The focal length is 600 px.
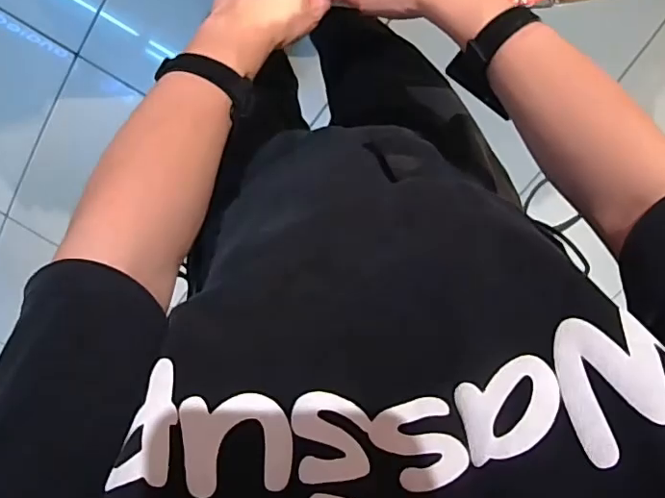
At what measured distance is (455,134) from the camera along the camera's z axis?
1.811ft

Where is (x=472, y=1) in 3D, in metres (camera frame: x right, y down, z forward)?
(0.108, -0.183, 0.410)

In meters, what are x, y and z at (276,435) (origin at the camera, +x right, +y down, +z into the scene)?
(-0.023, 0.081, 0.248)

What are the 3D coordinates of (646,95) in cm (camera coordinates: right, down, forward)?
(91.3, -40.7, 149.9)

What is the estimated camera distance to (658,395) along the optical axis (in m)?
0.216

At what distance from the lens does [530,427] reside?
0.235m

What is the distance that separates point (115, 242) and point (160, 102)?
0.108 meters

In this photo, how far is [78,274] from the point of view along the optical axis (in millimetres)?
298

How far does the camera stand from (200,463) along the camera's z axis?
0.233 m

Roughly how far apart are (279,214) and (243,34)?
0.150 meters

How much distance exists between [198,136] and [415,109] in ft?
1.117

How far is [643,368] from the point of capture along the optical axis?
0.229m

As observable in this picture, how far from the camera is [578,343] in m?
0.255

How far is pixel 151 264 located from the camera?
0.327m

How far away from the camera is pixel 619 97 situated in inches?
14.19
